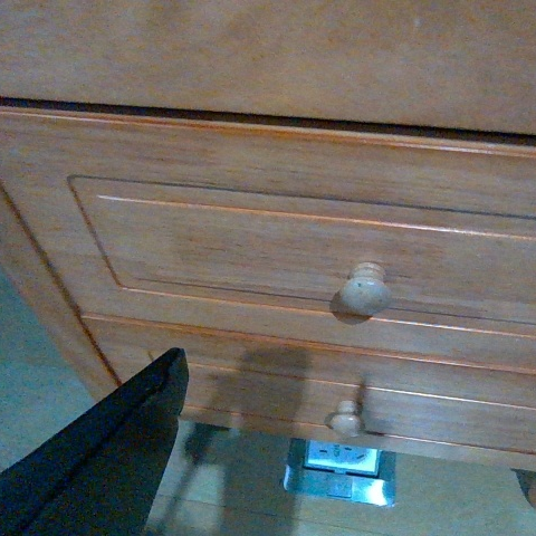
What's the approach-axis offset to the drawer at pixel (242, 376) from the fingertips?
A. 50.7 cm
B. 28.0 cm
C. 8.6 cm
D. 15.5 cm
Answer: D
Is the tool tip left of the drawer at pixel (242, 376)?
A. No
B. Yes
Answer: A
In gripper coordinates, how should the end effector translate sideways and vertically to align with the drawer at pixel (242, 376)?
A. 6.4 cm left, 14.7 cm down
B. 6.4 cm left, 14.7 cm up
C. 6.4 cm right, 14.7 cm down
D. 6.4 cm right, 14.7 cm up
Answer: A
